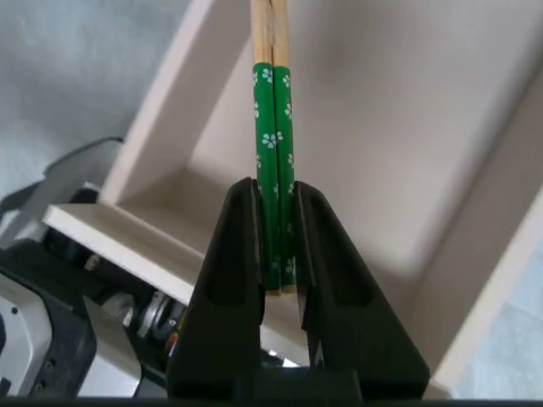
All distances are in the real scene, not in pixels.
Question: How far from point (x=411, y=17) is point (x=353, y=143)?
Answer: About 0.15m, straight-line.

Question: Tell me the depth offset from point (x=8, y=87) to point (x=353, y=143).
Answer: Looks like -0.45m.

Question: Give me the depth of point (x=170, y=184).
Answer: Maybe 0.45m.

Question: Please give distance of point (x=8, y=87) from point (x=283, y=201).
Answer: About 1.07m.

